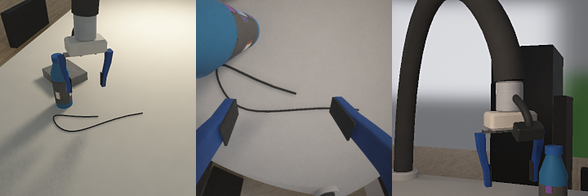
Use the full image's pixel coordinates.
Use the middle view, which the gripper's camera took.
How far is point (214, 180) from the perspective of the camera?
1.15 meters

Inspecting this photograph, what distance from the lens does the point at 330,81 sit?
0.615 ft

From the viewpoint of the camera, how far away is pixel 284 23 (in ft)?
0.47

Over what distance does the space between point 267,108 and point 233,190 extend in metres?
1.69

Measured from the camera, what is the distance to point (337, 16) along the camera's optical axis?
14.3cm

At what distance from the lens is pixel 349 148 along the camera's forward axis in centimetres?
27.6

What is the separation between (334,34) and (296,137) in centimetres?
18.4

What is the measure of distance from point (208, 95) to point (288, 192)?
7.376 feet

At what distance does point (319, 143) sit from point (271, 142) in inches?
3.79

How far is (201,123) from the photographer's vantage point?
20.5cm

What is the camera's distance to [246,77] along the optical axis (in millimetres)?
171

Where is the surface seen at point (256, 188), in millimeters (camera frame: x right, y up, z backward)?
(-529, -1446, -1661)

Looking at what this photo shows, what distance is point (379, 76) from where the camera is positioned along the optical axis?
0.19 metres

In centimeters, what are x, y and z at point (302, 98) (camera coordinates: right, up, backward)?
(1.3, -0.1, -19.7)

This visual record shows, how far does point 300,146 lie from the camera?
25.1cm

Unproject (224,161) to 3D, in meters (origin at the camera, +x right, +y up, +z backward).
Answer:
(-0.169, -0.166, -0.270)
